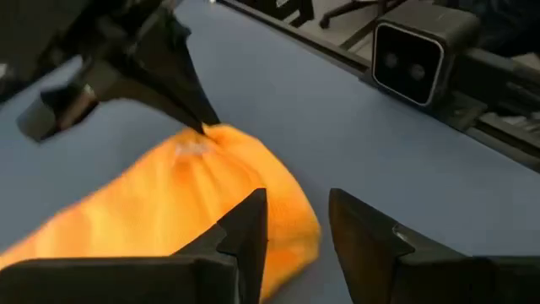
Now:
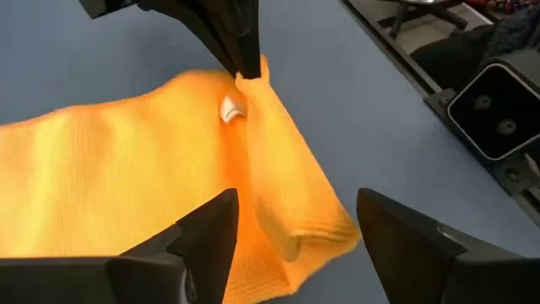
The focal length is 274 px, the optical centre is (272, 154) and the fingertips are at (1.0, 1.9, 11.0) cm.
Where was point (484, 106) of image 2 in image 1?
[394, 62]
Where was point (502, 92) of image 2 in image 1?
[398, 44]
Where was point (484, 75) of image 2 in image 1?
[378, 36]
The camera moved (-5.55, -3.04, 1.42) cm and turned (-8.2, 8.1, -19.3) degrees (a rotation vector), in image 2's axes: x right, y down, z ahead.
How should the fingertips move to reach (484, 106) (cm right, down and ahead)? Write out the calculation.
Same point in image 1: (394, 62)
Lens distortion: small
Without the rotation = (394, 62) rotated by (8.2, -8.1, 19.3) degrees = (384, 63)
Parallax in x = 384 - 484 = -100 px
Pixels from centre = 384 - 272 = 112 px
Depth = (focal length * move right - pixels from centre * move ahead) / parallax = (274 * (-5.55) - 112 * 1.42) / (-100) = (-1520.7 - 159.04) / (-100) = -1679.74 / (-100) = 16.8 cm
Right of the camera ~ 13.2 cm
Down from the camera ~ -2.9 cm
From the fingertips = (right, down, depth) - fingertips = (13.2, -2.9, 16.8) - (1.0, 1.9, 11.0) = (12.2, -4.8, 5.8) cm
If I closed now, would that point be between the fingertips? no
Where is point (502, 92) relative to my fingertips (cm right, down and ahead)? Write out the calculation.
Same point in image 1: (398, 44)
Lens distortion: small
Without the rotation = (398, 44) rotated by (8.2, -8.1, 19.3) degrees = (395, 48)
Parallax in x = 395 - 502 = -107 px
Pixels from centre = 395 - 272 = 123 px
Depth = (focal length * move right - pixels from centre * move ahead) / parallax = (274 * (-5.55) - 123 * 1.42) / (-107) = (-1520.7 - 174.66) / (-107) = -1695.36 / (-107) = 15.8 cm
Right of the camera ~ 13.4 cm
Down from the camera ~ -3.6 cm
From the fingertips = (right, down, depth) - fingertips = (13.4, -3.6, 15.8) - (1.0, 1.9, 11.0) = (12.4, -5.5, 4.8) cm
If I closed now, would that point be between the fingertips? no
